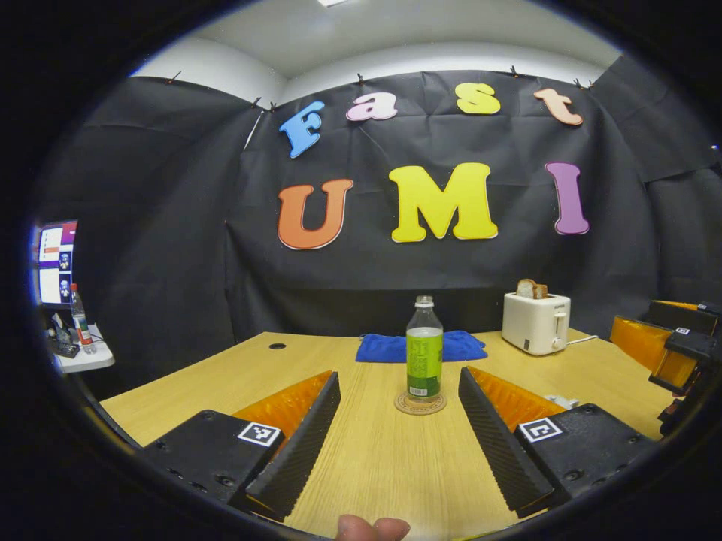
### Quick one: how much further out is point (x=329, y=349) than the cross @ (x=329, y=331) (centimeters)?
I don't see any cross in this image.

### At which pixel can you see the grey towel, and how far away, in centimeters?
This photo doesn't show any grey towel.

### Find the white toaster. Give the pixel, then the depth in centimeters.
(x=535, y=321), 44.7 centimetres

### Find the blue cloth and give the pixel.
(x=464, y=347)

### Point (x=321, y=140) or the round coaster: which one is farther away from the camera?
Of point (x=321, y=140) and the round coaster, the one sitting further away is point (x=321, y=140).

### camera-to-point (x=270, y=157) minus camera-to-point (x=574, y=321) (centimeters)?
Seen from the camera, point (x=270, y=157) lies further off than point (x=574, y=321) by about 36.0 centimetres.

